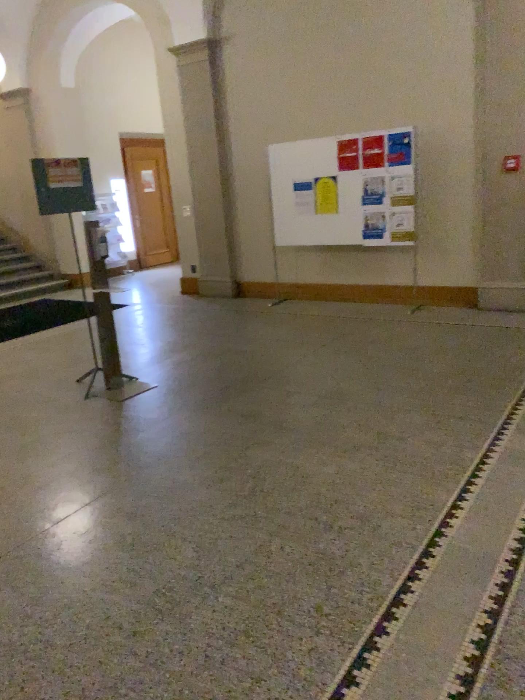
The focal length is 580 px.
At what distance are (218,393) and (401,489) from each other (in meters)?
1.88

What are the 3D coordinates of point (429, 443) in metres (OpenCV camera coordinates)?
(0.96, 0.58, 3.34)

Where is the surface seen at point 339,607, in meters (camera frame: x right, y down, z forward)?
(0.28, 0.96, 2.12)

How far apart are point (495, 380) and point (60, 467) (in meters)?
2.97

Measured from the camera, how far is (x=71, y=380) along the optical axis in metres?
4.99

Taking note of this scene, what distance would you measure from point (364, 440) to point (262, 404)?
0.92 meters

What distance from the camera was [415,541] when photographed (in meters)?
2.47

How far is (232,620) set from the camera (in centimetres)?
210

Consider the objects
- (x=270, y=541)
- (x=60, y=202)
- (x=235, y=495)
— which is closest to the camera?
(x=270, y=541)

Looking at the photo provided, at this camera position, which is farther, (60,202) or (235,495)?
(60,202)

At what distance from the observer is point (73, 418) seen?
13.7 ft

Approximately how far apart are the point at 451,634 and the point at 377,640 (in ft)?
0.82

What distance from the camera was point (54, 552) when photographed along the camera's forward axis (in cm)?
260

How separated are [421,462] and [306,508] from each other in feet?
2.43

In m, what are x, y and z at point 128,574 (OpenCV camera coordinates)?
(-0.55, 0.96, 2.40)

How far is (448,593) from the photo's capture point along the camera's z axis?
2.14m

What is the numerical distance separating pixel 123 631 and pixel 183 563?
41cm

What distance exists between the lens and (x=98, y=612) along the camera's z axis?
2.20 meters

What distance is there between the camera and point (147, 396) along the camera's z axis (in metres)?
4.49

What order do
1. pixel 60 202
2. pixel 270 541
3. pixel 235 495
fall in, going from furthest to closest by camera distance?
pixel 60 202
pixel 235 495
pixel 270 541

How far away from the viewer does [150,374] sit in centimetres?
498
